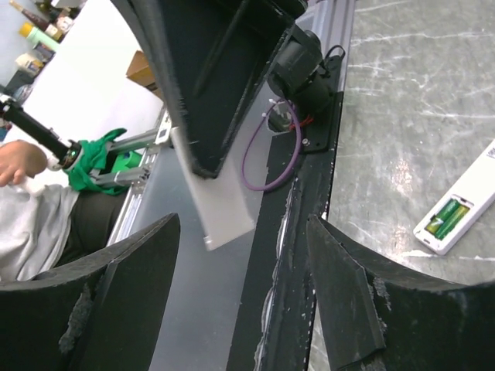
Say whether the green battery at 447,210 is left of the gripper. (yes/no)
no
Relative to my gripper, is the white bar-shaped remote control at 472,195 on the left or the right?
right
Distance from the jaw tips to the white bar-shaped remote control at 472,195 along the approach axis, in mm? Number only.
117
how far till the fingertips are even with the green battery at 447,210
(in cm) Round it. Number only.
11
